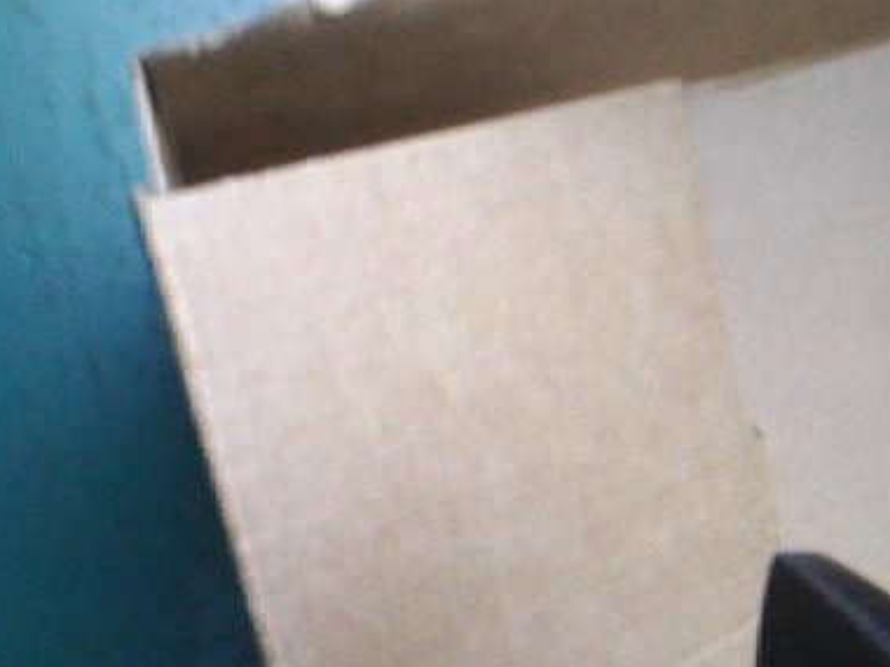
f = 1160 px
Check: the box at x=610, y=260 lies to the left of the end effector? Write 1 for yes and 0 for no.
0
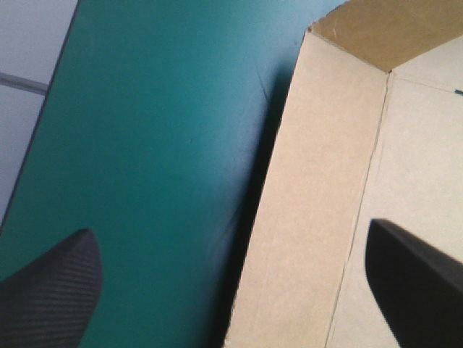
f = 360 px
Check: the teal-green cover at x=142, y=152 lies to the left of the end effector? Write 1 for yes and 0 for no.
1
